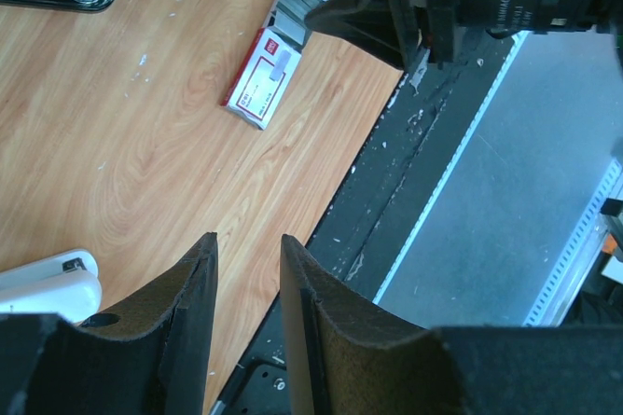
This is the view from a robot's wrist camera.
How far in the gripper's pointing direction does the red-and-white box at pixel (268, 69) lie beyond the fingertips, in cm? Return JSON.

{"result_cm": 19}

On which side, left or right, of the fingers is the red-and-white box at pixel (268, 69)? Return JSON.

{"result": "right"}

